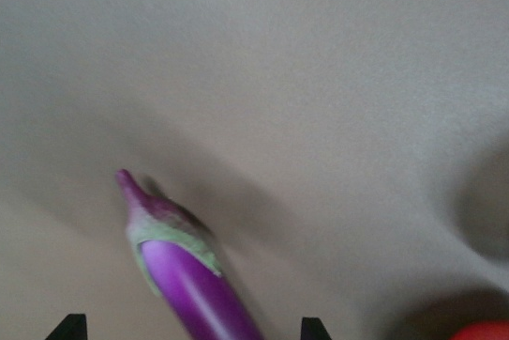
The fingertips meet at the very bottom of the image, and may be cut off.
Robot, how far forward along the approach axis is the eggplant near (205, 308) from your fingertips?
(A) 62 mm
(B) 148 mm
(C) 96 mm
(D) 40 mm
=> (D)
